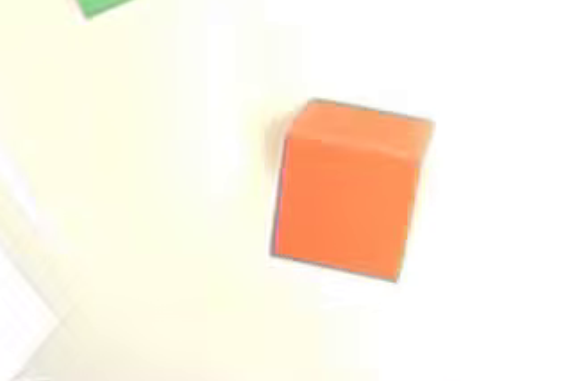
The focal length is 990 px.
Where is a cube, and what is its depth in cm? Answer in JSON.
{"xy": [352, 158], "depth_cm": 14.9}
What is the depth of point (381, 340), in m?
0.180
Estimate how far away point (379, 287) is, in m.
0.178
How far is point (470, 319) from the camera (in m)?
0.175
